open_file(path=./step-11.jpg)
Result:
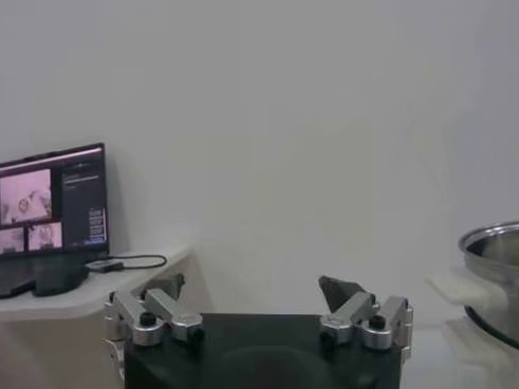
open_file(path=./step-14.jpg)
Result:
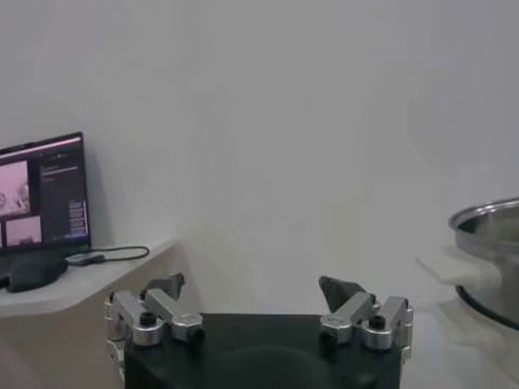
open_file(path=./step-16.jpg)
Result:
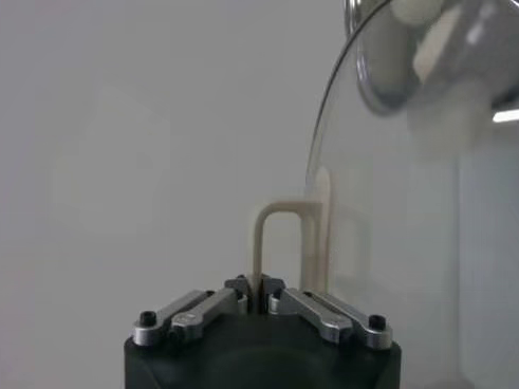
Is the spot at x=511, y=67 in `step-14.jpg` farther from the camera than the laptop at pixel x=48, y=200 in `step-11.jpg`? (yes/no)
No.
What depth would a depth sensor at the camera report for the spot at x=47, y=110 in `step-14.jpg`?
Around 777 millimeters.
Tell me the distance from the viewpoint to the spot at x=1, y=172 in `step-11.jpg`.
Around 826 millimeters.
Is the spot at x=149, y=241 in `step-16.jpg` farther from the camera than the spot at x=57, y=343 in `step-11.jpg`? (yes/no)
No.
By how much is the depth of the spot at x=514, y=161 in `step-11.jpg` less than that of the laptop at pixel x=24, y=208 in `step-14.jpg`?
121 millimeters.
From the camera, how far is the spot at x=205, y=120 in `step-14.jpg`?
Around 712 millimeters.
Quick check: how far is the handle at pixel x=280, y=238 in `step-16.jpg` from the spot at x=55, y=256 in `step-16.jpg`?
Around 418 millimeters.
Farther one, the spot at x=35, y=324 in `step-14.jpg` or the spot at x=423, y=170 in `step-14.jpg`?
The spot at x=35, y=324 in `step-14.jpg`.
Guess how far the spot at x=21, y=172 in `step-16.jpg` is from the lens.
Around 611 millimeters.
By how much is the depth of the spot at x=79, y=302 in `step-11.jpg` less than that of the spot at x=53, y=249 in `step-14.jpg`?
272 millimeters.
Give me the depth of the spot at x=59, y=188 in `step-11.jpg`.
Around 783 millimeters.
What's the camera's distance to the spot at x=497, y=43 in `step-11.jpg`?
Around 627 millimeters.
